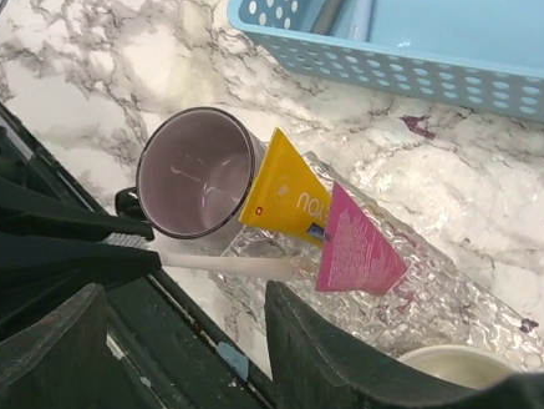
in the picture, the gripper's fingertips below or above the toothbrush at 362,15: Below.
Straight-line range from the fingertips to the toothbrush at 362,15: 309 mm.
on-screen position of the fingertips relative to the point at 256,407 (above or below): Above.
